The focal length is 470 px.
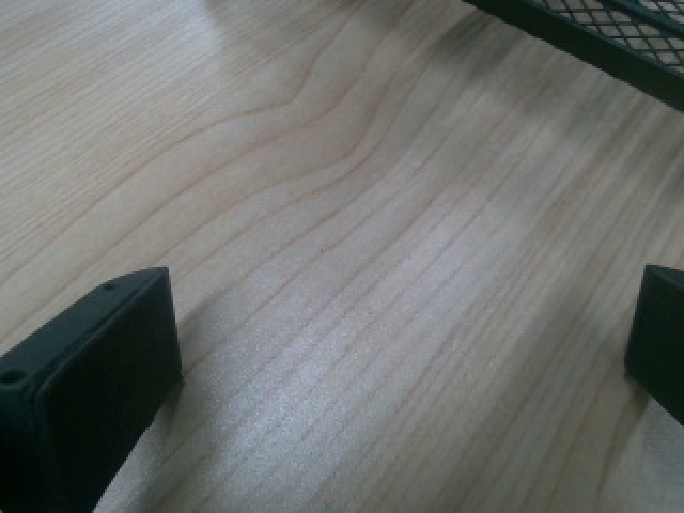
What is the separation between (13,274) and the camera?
10.8 cm

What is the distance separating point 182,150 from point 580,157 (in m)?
0.104

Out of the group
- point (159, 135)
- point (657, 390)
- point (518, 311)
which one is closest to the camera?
point (657, 390)

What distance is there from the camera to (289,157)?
0.121 meters

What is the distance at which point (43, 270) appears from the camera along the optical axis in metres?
0.108

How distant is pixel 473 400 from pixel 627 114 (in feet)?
0.300

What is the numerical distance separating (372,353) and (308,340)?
14 millimetres

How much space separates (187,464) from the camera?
89 mm

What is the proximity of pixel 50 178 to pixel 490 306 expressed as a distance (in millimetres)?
113

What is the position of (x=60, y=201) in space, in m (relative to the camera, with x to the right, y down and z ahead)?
(-0.070, -0.014, 0.116)

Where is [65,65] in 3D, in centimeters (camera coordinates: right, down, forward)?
(-8.1, -5.6, 13.7)

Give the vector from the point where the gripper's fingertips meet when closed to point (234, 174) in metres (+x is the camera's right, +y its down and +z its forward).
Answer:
(-0.040, -0.028, 0.005)

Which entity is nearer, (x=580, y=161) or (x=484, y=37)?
(x=580, y=161)

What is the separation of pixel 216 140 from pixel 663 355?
0.110 metres

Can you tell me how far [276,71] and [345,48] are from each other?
2.2 cm

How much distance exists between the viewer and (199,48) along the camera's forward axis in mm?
139

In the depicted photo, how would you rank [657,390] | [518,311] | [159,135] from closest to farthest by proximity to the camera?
1. [657,390]
2. [518,311]
3. [159,135]

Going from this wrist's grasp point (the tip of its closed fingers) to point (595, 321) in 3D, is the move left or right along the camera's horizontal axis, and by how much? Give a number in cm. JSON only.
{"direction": "right", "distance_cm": 4.3}

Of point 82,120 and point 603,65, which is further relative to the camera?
point 82,120

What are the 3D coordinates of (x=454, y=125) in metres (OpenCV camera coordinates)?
(0.030, -0.035, 0.124)

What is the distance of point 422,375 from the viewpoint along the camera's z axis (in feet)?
0.313

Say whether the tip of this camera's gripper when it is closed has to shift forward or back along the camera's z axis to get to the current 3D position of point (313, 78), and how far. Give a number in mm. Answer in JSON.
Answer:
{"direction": "forward", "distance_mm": 20}

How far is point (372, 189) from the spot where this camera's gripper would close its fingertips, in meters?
0.025

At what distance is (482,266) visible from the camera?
0.106 m

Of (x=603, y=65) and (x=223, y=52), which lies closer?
(x=603, y=65)

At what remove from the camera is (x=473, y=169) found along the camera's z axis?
0.386 feet

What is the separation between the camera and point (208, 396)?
95 mm
